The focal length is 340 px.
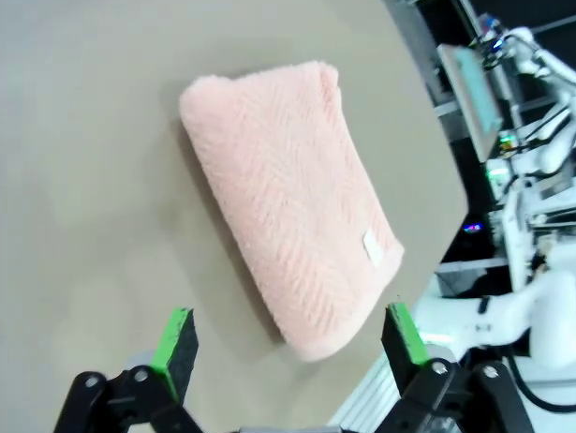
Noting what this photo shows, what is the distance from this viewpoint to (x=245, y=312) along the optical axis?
0.303 meters

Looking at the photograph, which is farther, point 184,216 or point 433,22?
point 433,22

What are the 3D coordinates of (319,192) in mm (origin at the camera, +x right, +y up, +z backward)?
(30, 23, -320)

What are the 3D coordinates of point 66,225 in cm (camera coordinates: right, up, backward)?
(-16.1, -0.6, -21.2)

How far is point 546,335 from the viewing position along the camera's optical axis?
1.670 feet

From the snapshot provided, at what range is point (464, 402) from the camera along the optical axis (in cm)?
8.6

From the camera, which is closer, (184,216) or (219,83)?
(219,83)

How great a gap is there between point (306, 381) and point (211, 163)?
245mm

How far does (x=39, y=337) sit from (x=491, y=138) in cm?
200.8

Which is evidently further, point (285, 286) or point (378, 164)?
point (378, 164)

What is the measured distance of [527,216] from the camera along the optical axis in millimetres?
2130

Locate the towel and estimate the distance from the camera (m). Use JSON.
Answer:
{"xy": [292, 246], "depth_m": 0.284}

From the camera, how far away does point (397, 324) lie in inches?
4.79

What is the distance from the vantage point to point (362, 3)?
62.0cm

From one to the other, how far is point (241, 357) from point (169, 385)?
0.203 meters

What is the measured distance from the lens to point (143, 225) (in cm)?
25.4

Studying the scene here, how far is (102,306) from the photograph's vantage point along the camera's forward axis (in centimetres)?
21.9

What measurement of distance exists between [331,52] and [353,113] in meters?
0.106
